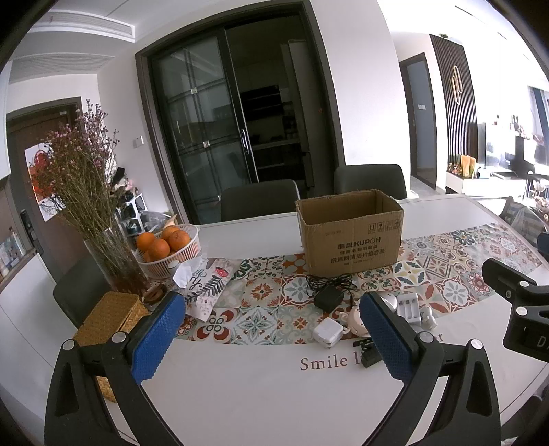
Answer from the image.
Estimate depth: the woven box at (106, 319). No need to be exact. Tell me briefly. I'd estimate 0.3 m.
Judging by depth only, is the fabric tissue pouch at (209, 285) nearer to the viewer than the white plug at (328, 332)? No
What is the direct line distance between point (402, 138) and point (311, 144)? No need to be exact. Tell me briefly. Around 0.8 m, point to point.
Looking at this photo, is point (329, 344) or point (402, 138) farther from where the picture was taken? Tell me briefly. point (402, 138)
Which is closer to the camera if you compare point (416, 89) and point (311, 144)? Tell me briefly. Point (311, 144) is closest.
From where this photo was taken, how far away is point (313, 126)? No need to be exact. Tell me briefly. It's about 1.6 m away.
